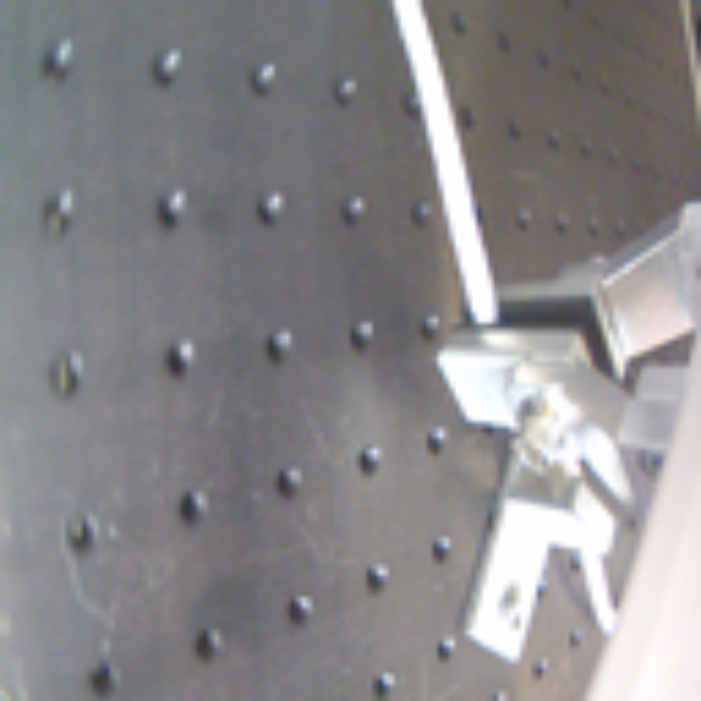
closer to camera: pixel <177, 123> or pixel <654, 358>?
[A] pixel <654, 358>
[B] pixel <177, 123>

B

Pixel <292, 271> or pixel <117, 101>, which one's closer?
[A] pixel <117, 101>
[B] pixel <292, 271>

A

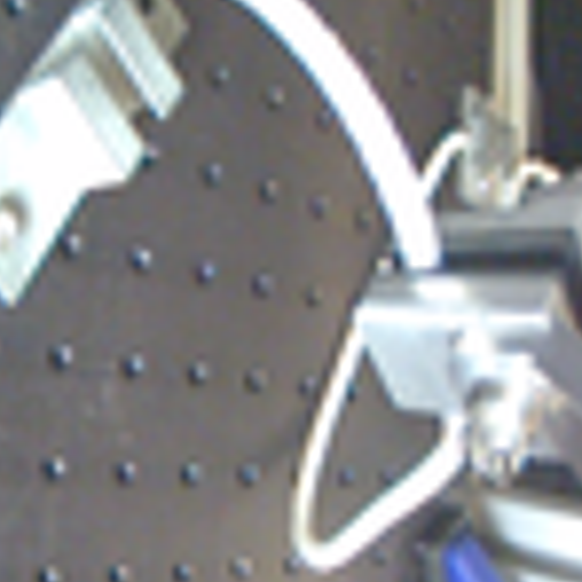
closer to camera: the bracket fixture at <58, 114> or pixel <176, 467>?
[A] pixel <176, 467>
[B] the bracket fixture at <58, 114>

B

